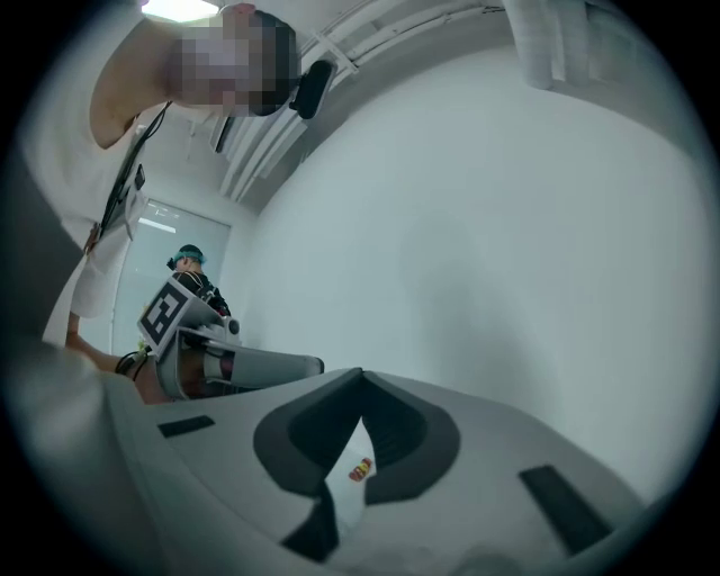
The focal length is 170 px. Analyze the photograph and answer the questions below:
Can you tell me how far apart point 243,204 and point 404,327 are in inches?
102.77

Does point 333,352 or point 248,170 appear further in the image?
point 248,170

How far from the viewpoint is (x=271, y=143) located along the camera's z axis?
1200 mm

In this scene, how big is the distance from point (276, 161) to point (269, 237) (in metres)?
0.948

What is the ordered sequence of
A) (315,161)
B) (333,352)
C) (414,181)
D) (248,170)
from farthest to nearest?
(248,170) → (315,161) → (333,352) → (414,181)

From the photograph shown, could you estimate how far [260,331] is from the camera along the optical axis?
3.794ft

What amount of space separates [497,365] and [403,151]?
2.589ft

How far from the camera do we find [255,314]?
1.287 meters

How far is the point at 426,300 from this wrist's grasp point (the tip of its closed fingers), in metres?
0.379

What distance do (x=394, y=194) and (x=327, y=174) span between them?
24.17 inches

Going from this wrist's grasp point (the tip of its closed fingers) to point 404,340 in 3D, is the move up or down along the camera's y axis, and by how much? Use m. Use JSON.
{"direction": "down", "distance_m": 0.105}

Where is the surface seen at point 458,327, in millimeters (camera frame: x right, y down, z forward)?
(235, 105, 373)

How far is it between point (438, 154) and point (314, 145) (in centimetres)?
137.3

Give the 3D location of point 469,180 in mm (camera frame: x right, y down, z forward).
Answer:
(314, -302, 399)

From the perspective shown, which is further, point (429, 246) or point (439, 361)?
point (429, 246)

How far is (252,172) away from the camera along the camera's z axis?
1.496m

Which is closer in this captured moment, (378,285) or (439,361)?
(439,361)

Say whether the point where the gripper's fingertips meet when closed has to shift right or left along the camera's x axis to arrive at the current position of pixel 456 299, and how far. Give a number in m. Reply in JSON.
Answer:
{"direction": "right", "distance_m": 0.242}

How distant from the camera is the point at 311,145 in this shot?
4.471ft

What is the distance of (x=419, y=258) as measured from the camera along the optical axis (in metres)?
0.475

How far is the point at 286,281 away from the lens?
99.9 centimetres

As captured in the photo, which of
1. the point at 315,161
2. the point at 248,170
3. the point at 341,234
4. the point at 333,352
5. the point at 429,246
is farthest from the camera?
the point at 248,170

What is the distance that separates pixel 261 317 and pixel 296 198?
0.967m

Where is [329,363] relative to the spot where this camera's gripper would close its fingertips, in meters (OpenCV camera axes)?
(-0.122, 0.263, 0.526)

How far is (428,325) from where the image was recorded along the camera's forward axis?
0.424 m

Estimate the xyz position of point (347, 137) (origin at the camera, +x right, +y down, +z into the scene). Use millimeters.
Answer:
(-95, -970, 916)

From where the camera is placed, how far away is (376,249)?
23.11 inches
